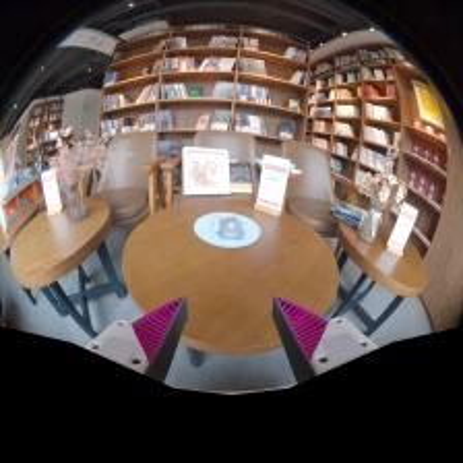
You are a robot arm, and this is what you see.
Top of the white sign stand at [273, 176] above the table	7.6 in
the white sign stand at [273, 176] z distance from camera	24.4 in
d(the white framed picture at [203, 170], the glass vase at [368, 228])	35.6 in
